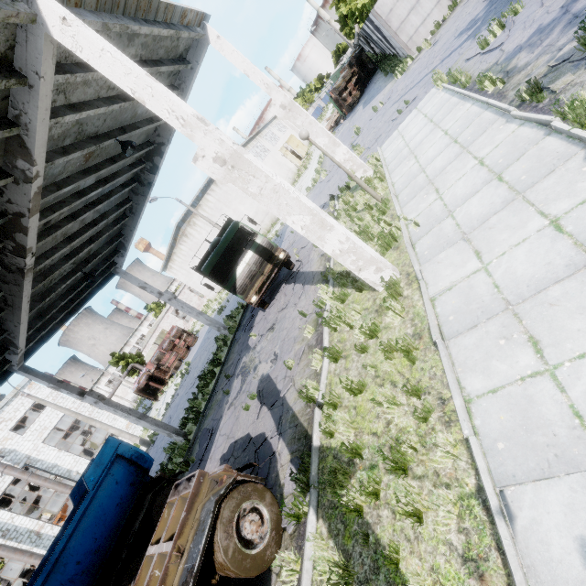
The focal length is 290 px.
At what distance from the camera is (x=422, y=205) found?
746 cm

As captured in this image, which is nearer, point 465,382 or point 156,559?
point 465,382

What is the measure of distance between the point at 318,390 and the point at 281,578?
3.05 metres

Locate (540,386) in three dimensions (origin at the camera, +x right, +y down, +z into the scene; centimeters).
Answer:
(269, 102, 318)

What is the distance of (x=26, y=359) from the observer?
41.8ft

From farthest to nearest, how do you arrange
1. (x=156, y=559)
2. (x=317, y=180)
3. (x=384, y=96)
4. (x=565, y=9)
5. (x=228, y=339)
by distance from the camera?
(x=317, y=180), (x=384, y=96), (x=228, y=339), (x=565, y=9), (x=156, y=559)

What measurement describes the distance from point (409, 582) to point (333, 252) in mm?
5164

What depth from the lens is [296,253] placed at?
15859 mm

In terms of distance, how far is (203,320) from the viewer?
19.0 m

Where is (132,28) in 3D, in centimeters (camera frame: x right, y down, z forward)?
(-360, -592, 657)

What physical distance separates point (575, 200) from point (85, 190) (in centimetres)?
1279

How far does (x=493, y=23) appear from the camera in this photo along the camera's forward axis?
30.9ft

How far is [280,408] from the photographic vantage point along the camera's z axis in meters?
7.85

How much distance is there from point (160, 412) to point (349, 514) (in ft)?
86.2

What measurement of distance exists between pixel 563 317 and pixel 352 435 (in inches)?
137

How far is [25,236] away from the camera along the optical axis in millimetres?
7406

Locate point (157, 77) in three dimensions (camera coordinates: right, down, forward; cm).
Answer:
(-443, -703, 955)

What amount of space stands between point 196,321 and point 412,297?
4454 cm

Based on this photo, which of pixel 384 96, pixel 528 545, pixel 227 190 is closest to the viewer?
pixel 528 545

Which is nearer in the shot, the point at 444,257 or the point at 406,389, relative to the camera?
the point at 406,389

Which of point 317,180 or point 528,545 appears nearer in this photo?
point 528,545

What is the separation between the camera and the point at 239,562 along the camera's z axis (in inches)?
181

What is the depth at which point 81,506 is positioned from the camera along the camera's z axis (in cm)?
737
